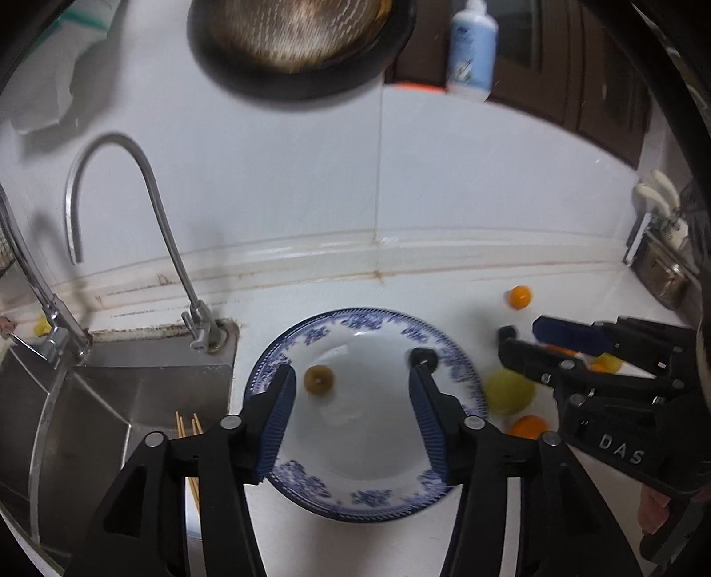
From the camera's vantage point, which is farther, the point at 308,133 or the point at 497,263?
the point at 497,263

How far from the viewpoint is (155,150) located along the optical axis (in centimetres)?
21.6

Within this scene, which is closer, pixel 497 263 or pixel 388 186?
pixel 388 186

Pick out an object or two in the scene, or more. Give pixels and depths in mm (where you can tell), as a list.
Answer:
- curved tap (173, 249): 213 mm
- steel sink (111, 412)
- bottle (470, 48)
- blue-and-white plate (355, 448): 201 mm
- small brown fruit (319, 379): 227 mm
- dark round strainer (297, 40)

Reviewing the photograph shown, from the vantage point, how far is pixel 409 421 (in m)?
0.218

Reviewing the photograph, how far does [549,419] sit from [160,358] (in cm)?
45.6

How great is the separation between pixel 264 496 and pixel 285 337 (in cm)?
16.0

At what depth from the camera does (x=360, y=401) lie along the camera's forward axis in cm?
23.5

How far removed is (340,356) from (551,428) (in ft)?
0.778

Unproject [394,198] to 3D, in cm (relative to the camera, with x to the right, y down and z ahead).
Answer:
(5.3, -12.8, 31.9)

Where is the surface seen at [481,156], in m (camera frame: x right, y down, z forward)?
(0.166, -0.187, 0.288)

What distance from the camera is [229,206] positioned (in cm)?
28.9

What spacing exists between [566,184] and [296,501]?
0.552 meters

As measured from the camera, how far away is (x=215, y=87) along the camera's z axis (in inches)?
7.45

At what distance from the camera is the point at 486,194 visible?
0.328 metres

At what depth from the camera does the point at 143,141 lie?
20.2 centimetres

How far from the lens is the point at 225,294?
0.348m

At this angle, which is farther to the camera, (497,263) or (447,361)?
(497,263)
